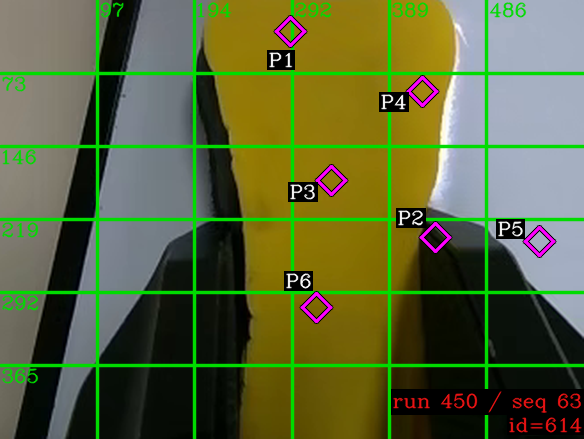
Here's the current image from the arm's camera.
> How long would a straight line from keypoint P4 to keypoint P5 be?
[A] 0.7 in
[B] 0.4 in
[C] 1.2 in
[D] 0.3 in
C
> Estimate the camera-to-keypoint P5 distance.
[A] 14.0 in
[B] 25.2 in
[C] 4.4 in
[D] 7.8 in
C
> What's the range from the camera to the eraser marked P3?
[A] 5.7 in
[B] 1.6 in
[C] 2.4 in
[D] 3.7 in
D
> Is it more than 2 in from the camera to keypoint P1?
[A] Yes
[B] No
A
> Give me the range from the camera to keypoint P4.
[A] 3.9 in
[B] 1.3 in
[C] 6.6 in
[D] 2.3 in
A
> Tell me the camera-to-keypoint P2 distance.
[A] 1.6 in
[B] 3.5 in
B
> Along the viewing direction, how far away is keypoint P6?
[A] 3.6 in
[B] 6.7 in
A
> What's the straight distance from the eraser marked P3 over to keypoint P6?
0.7 in
